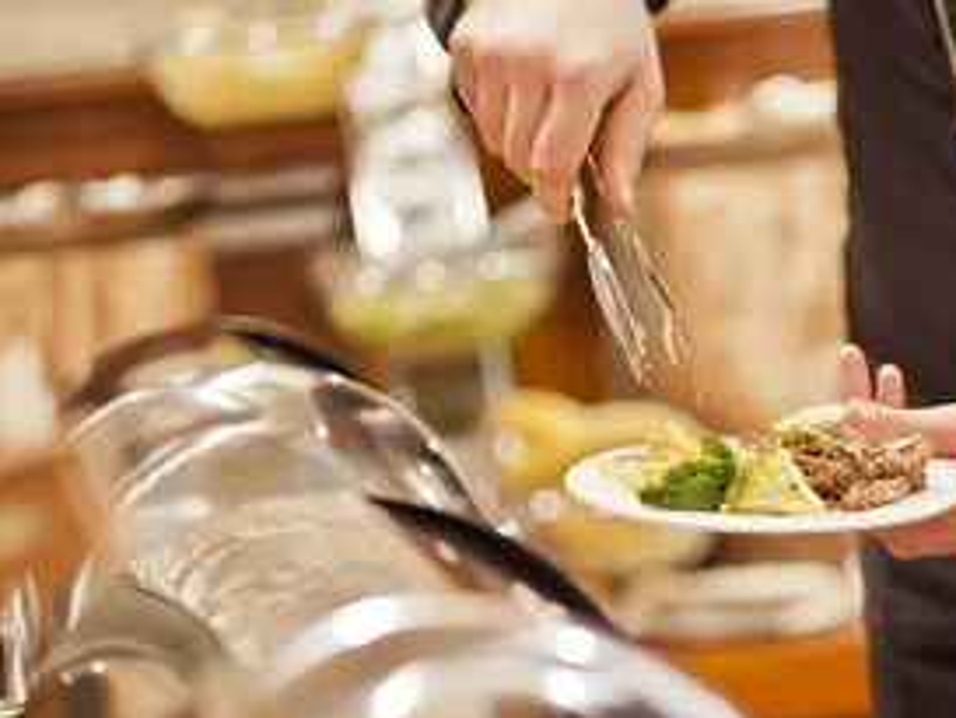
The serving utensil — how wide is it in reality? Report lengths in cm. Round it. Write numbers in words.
Four centimetres
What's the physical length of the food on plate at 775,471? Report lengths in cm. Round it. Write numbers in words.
Twenty centimetres
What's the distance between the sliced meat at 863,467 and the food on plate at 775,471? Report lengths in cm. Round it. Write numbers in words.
Thirteen centimetres
